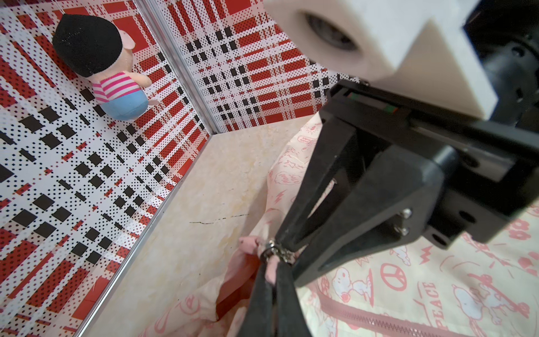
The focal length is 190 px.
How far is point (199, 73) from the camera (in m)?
0.655
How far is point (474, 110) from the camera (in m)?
0.072
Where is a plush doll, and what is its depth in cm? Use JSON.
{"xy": [92, 46], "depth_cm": 33.5}
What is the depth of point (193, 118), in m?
0.702
